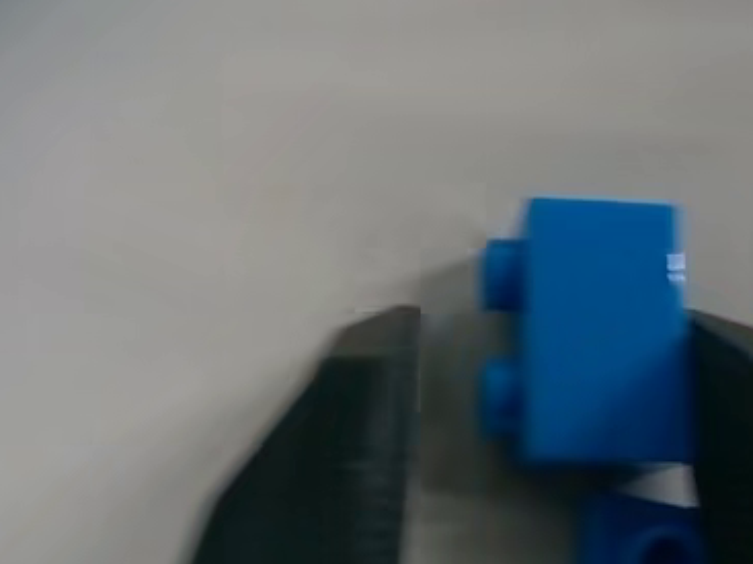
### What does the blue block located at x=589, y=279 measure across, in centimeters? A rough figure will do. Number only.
2

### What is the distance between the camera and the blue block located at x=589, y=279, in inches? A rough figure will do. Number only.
4

